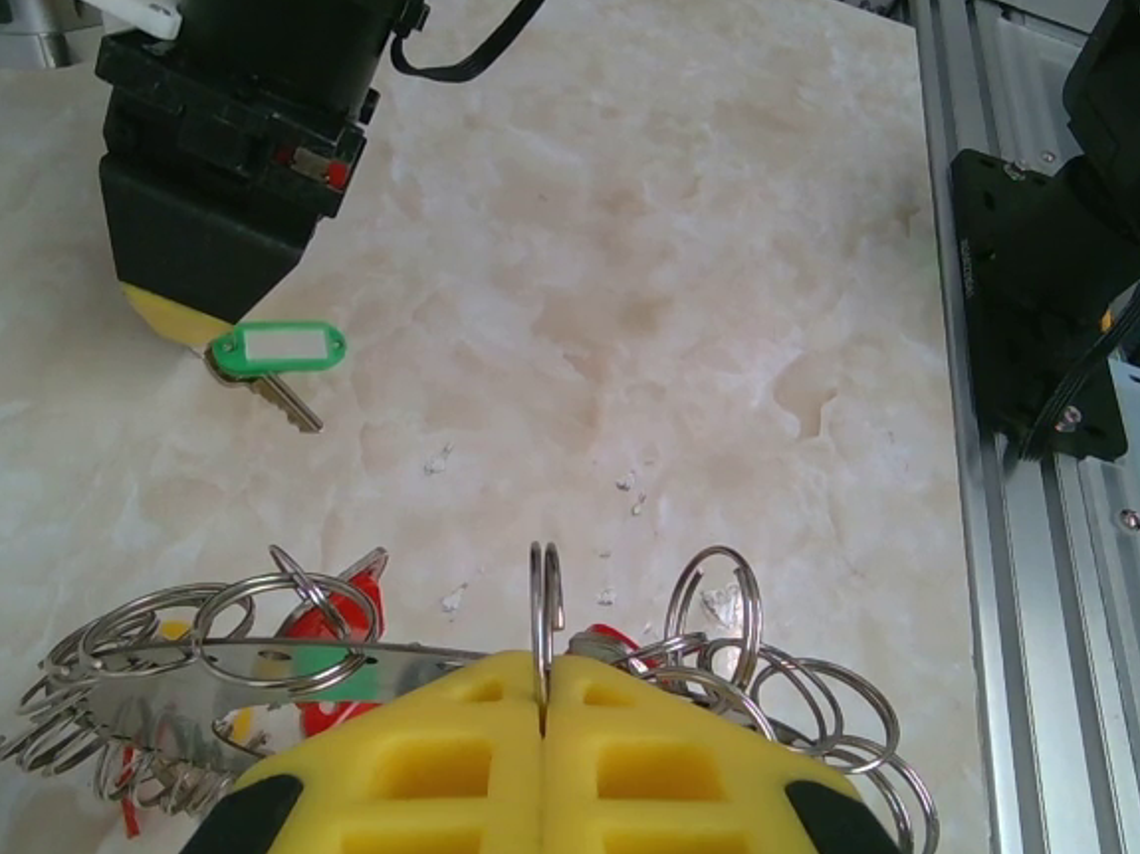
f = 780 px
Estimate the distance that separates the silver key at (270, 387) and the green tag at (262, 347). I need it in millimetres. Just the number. 15
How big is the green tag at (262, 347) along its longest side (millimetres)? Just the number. 48
